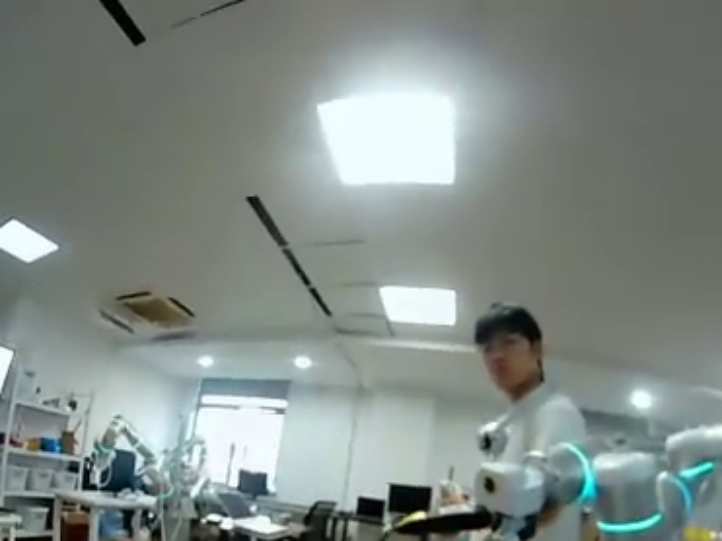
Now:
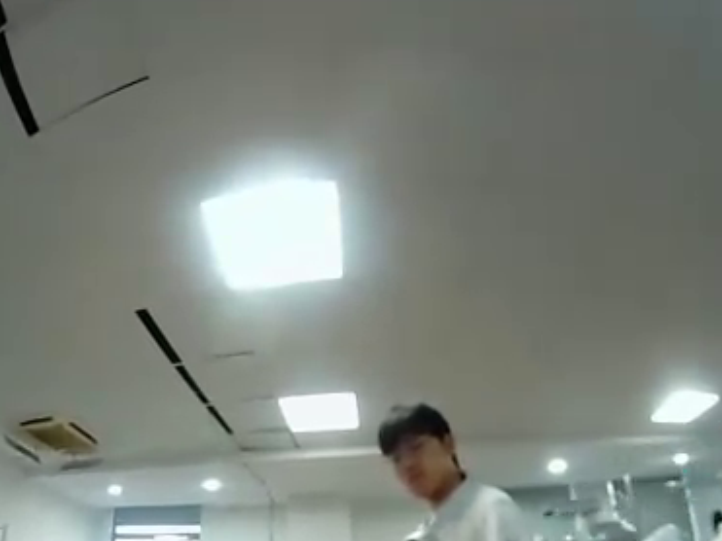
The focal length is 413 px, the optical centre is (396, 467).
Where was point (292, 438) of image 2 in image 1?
[389, 326]
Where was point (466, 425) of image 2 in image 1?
[559, 341]
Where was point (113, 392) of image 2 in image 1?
[216, 270]
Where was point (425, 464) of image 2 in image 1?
[512, 360]
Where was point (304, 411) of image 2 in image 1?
[403, 302]
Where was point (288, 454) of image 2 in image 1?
[383, 341]
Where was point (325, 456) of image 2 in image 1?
[419, 347]
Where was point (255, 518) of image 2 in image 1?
[342, 399]
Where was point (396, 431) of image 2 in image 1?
[491, 324]
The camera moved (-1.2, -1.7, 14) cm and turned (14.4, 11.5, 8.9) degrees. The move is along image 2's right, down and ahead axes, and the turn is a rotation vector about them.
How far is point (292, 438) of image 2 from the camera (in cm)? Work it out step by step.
Match in image 1: (389, 326)
Lens distortion: small
Corrected for the turn = (389, 326) rotated by (-14.4, -11.5, -8.9) degrees = (294, 442)
Disparity in y = 442 - 438 = 4 px, too small to triangulate
Estimated depth ≈ 374.0 cm
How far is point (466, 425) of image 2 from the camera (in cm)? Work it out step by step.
Match in image 1: (559, 341)
Lens distortion: too large to triangulate
Estimated depth ≈ 377.8 cm
